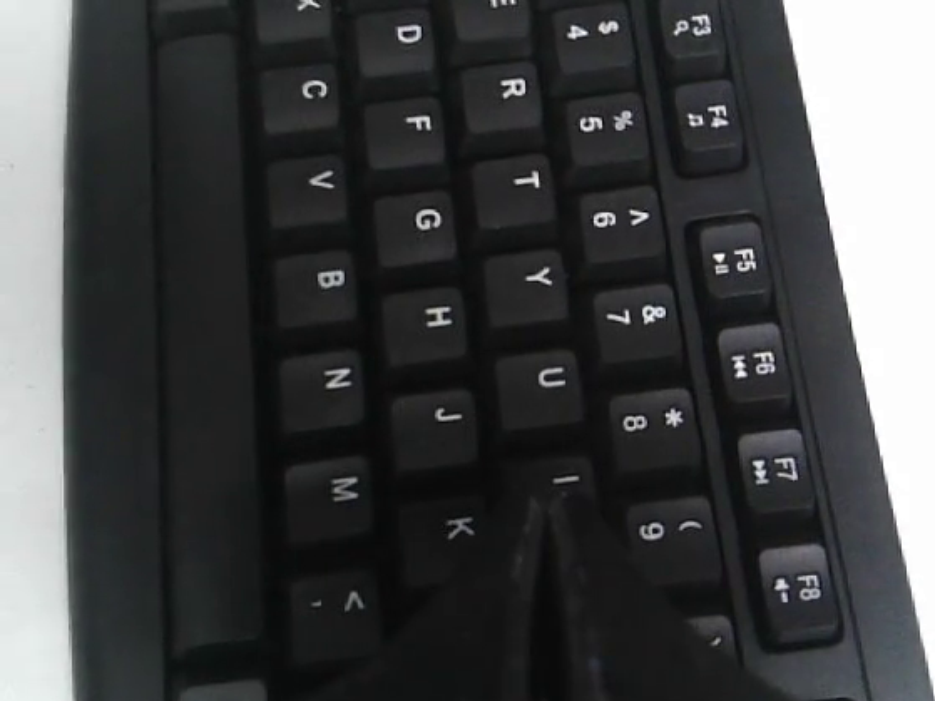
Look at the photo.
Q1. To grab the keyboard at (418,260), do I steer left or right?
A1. left

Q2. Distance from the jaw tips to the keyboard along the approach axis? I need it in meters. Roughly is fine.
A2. 0.05

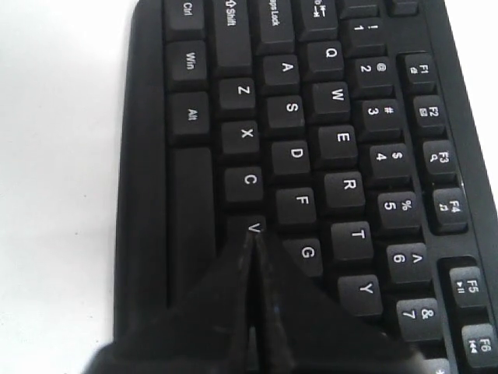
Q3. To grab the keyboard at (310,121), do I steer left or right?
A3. right

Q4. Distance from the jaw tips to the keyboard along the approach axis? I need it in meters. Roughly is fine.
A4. 0.05

